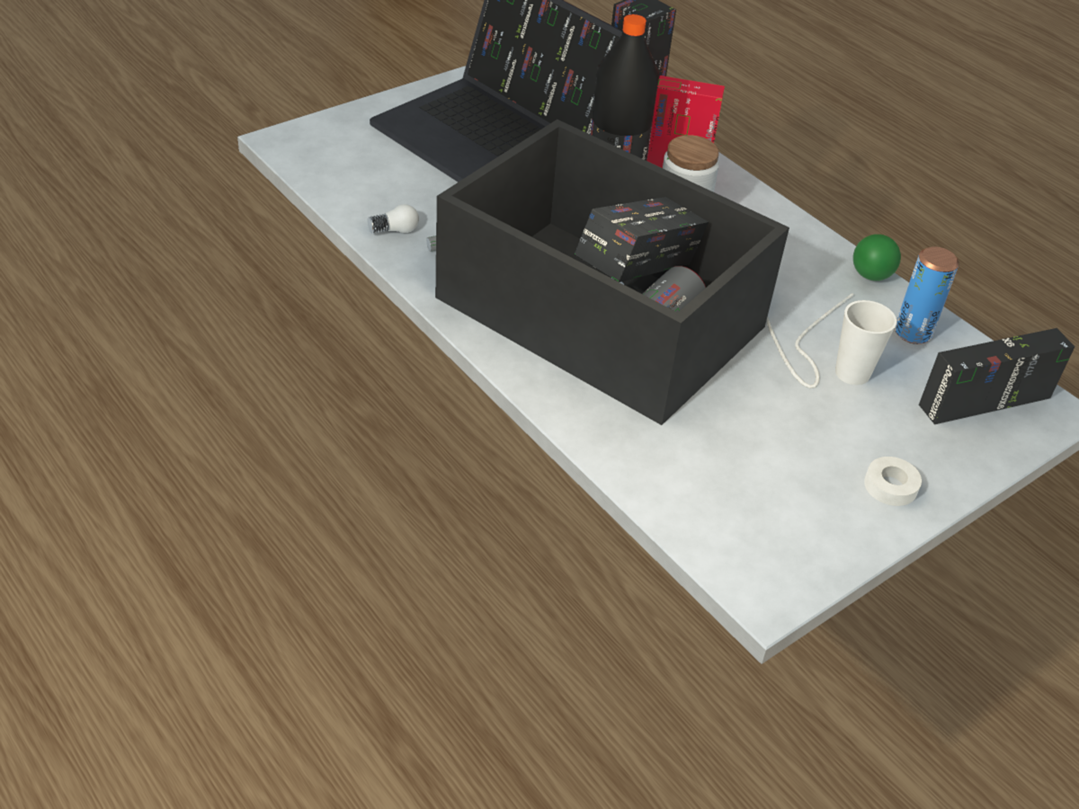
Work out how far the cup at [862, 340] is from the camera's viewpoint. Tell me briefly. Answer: It's about 1.64 m away.
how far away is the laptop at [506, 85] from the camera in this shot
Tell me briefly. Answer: Depth: 2.13 m.
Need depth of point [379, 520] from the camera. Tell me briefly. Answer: About 2.47 m.
